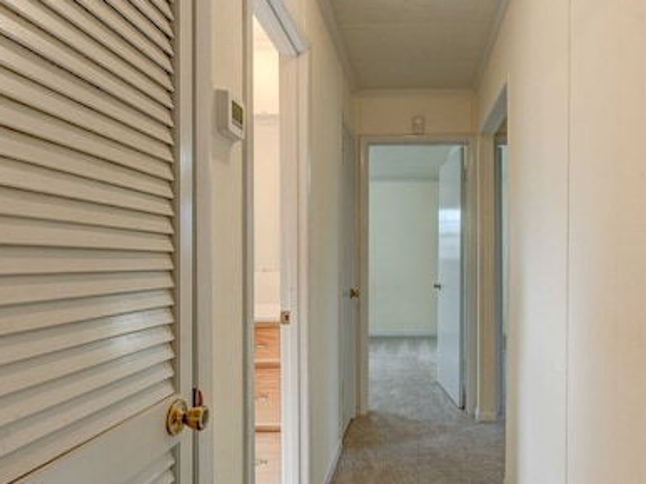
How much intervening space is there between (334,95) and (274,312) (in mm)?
1286

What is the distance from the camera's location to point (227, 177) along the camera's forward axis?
131 centimetres

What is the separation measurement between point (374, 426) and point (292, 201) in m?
2.03

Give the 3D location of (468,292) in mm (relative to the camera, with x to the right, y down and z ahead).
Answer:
(1093, 383, 3578)

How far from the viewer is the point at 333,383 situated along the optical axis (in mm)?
2758

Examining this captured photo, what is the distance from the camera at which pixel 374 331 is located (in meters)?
7.43

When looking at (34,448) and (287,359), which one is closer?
(34,448)

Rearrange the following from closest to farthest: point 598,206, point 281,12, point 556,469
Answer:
point 598,206 < point 556,469 < point 281,12

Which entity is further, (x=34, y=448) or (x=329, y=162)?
(x=329, y=162)

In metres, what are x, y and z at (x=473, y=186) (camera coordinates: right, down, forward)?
(1.13, -0.41, 3.60)

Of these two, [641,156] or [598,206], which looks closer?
[641,156]

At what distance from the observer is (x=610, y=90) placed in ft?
3.60

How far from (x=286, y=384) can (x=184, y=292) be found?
4.34ft

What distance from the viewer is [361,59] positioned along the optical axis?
3.22m

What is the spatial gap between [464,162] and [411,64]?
0.89m

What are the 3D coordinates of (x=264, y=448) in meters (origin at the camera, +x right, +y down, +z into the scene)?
(-0.27, 1.00, 2.40)

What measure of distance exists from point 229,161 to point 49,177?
0.70 m

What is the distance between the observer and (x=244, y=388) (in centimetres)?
138

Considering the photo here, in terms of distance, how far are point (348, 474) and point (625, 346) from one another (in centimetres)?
209

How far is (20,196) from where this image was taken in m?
0.59

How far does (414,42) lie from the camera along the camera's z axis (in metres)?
2.93

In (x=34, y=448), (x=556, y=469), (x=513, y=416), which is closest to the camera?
(x=34, y=448)

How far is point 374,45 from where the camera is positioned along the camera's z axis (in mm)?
3015
